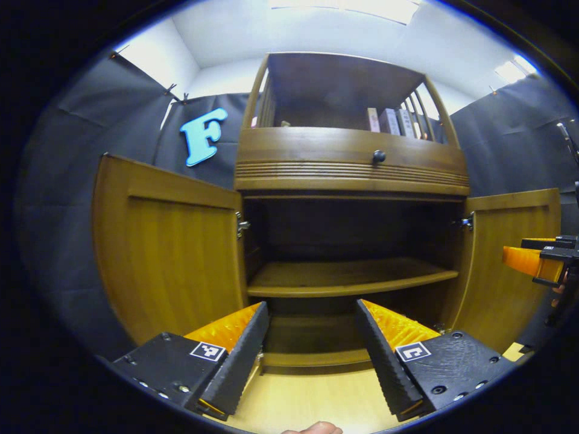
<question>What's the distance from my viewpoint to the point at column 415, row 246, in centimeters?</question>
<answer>56.8 centimetres</answer>
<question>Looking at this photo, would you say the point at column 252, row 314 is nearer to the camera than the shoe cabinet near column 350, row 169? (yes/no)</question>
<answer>yes</answer>
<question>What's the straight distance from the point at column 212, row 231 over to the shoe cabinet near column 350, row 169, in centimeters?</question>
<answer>26.9 centimetres</answer>
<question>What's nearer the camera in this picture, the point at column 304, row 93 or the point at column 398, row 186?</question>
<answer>the point at column 398, row 186</answer>
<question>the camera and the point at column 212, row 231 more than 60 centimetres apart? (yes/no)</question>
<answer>no</answer>
